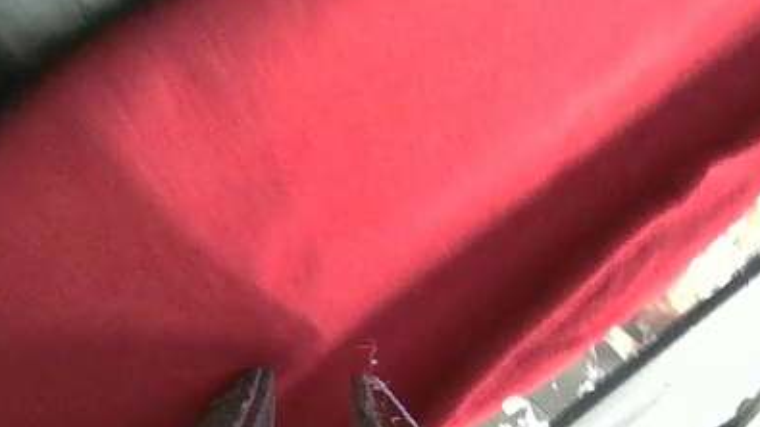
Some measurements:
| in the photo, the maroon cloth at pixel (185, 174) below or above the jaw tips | Above. |
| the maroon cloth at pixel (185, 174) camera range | 0.106 m. |
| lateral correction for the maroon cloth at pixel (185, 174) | Left. |
